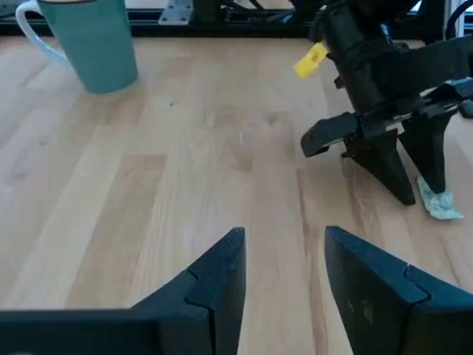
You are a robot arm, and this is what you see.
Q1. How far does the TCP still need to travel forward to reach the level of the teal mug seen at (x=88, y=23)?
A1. 11.8 inches.

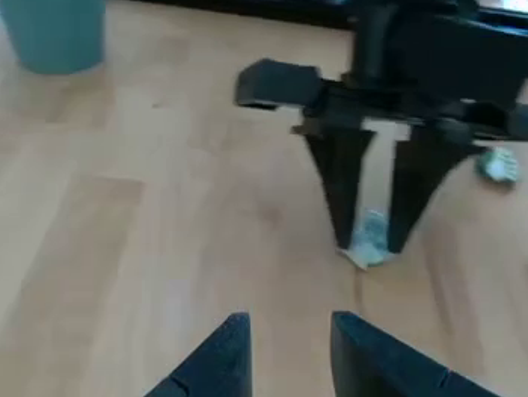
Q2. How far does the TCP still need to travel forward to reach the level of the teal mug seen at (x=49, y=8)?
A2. 12.3 inches.

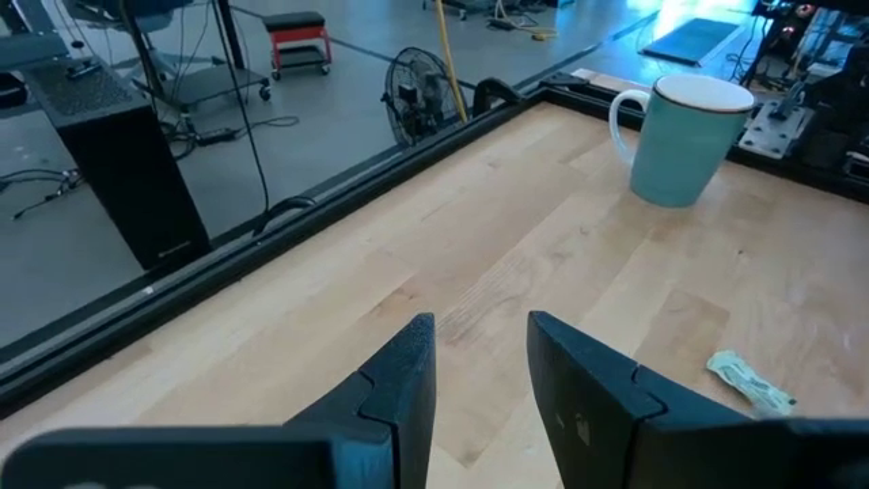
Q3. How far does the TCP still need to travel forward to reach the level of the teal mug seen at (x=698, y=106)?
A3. 13.4 inches.

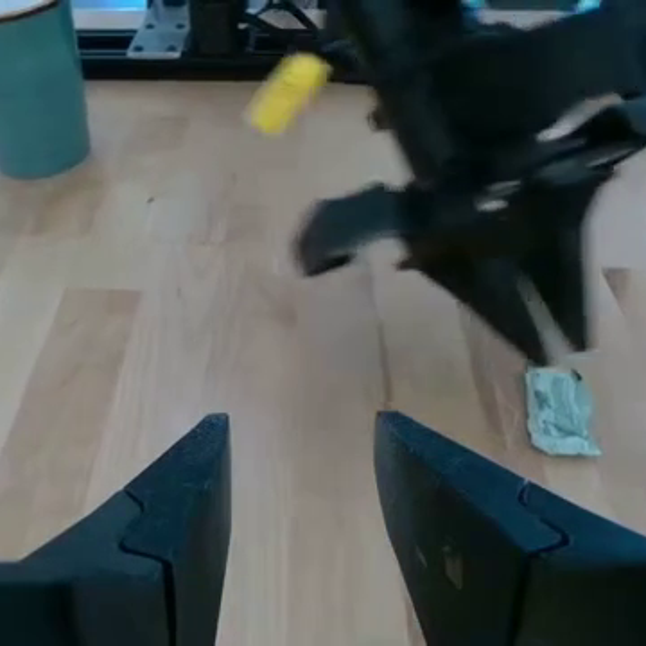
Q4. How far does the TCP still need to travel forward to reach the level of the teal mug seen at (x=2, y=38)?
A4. 12.0 inches.

